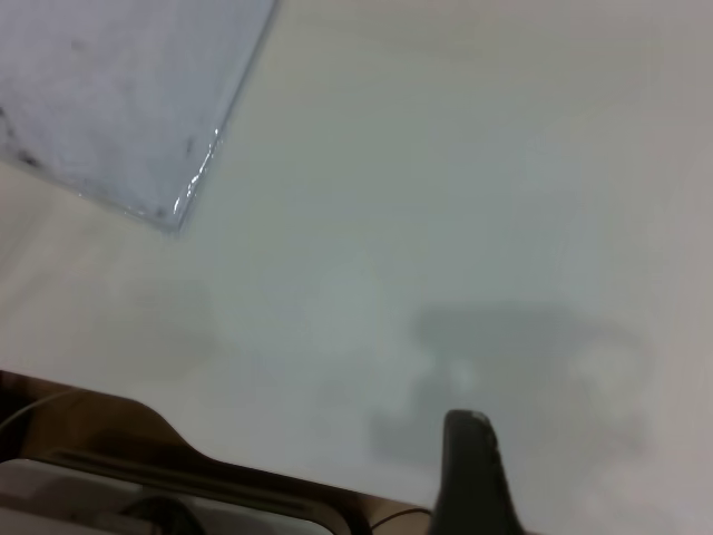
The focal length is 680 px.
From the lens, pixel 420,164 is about 17 inches away.
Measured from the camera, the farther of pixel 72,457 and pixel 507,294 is pixel 72,457.
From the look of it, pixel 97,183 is 17 inches from the camera.
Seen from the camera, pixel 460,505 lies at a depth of 4 inches.
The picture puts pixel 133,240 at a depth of 17 inches.
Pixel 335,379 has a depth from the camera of 16 inches.
